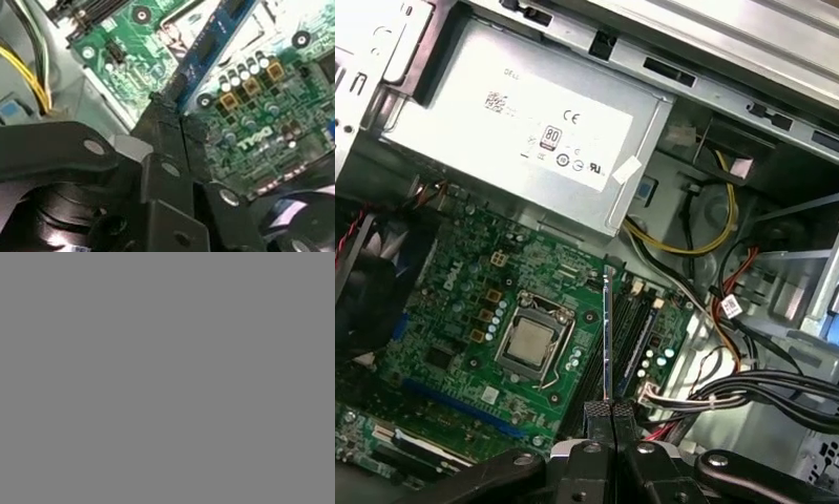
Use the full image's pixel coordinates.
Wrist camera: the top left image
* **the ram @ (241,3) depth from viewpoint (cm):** 18.0
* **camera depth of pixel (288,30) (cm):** 34.7
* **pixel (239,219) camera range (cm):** 11.8
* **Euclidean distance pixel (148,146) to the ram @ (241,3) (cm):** 7.1
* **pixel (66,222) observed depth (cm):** 10.9
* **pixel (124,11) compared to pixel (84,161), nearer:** pixel (84,161)
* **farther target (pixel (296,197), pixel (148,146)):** pixel (296,197)
